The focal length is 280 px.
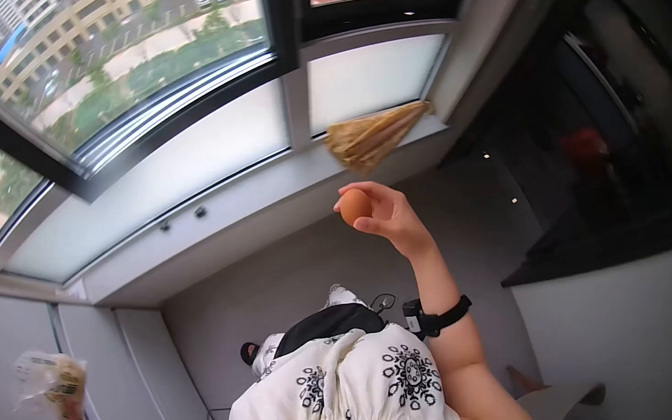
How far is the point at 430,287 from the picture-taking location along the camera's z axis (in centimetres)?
39.3

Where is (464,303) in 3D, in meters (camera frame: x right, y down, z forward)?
(0.201, 0.137, 0.385)

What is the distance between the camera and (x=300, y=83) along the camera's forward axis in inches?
28.27

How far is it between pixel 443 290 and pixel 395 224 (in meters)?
0.125

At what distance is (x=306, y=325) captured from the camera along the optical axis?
0.536 metres

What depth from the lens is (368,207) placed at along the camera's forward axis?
0.384 meters

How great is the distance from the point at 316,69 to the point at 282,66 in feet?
0.741

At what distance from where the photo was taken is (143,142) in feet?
1.398

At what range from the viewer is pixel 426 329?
408 millimetres

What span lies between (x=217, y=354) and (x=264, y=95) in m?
1.279

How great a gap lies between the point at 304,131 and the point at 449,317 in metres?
0.766

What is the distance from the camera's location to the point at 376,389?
21.9 cm

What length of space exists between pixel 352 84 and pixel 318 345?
2.492 ft

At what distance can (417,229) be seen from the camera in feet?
1.232

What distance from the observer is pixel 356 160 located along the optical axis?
98.8 cm

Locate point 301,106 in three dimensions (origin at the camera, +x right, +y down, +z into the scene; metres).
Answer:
(-0.098, -0.316, 0.812)

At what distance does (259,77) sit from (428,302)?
495mm

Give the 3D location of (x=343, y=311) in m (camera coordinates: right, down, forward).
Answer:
(0.018, 0.205, 0.549)
